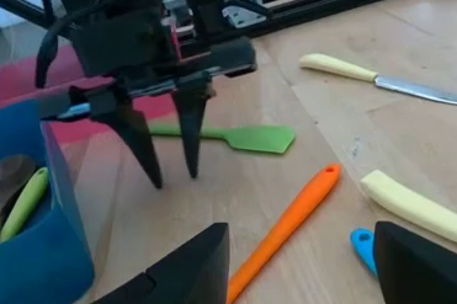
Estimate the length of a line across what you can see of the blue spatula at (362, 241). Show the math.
True span ~ 2.5 cm
Edges: (361, 226), (365, 266)
Span in pixels = sqrt((365 - 361)**2 + (266 - 226)**2) = 40 px
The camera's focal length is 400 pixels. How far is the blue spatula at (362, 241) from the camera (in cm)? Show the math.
Distance from the camera = focal length * true span / span in pixels = 400 * 2.5 / 40 = 25.0 cm
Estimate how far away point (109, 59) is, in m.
0.26
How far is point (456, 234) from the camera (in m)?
0.23
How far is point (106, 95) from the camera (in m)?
0.32
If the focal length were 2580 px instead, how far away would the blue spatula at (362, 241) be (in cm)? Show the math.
Distance from the camera = focal length * true span / span in pixels = 2580 * 2.5 / 40 = 161.2 cm
